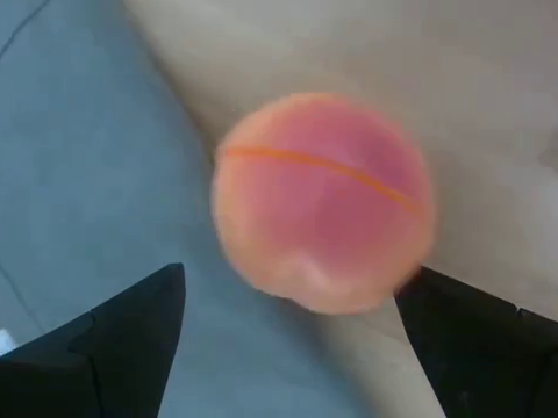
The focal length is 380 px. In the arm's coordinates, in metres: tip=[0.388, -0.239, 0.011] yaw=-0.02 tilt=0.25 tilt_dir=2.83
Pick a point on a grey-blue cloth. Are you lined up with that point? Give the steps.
Grey-blue cloth: at (45, 167)
Going straight down, the gripper lands at: (291, 274)
Error right in the image: about -0.080 m
Error up in the image: about 0.027 m
Image right, in the arm's axes = (cos(yaw), sin(yaw)) = (cos(-0.02), sin(-0.02)) = (1.000, -0.020)
Image up, in the arm's axes = (-sin(yaw), cos(yaw)) = (0.020, 1.000)
Move = error right * image right + error up * image up = -0.080 * (1.000, -0.020) + 0.027 * (0.020, 1.000) = (-0.079, 0.029) m
Target = tip + move = (0.388, -0.239) + (-0.079, 0.029) = (0.309, -0.210) m
Length of the move = sqrt((-0.079)^2 + 0.029^2) = 0.084 m
Lined up (within 0.02 m)? 0.084 >= 0.02, so no
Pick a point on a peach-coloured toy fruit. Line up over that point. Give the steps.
Peach-coloured toy fruit: at (324, 204)
Going straight down, the gripper lands at: (291, 274)
Error right in the image: about 0.009 m
Error up in the image: about 0.026 m
Image right, in the arm's axes = (cos(yaw), sin(yaw)) = (cos(-0.02), sin(-0.02)) = (1.000, -0.020)
Image up, in the arm's axes = (-sin(yaw), cos(yaw)) = (0.020, 1.000)
Move = error right * image right + error up * image up = 0.009 * (1.000, -0.020) + 0.026 * (0.020, 1.000) = (0.010, 0.026) m
Target = tip + move = (0.388, -0.239) + (0.010, 0.026) = (0.398, -0.213) m
Length of the move = sqrt(0.010^2 + 0.026^2) = 0.028 m
Lined up to begin with (within 0.02 m)? 0.028 >= 0.02, so no
